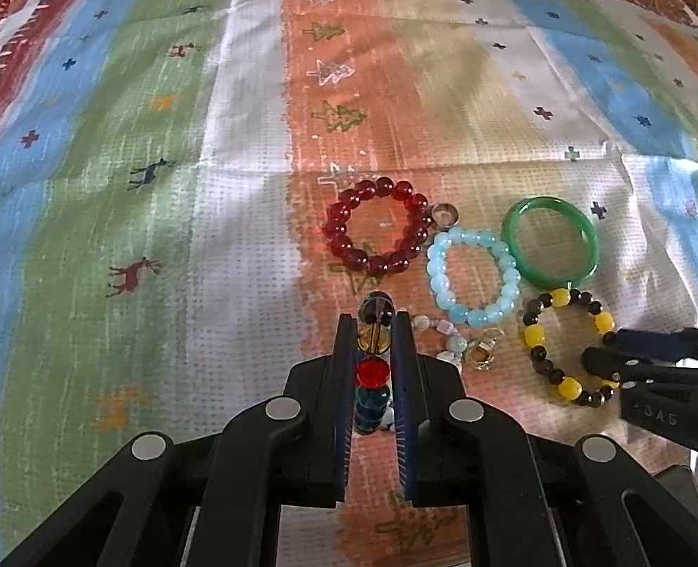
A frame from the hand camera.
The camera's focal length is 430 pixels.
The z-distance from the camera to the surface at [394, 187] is 28.7 cm.
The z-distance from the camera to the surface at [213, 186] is 27.4 cm.
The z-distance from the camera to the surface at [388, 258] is 25.8 cm.
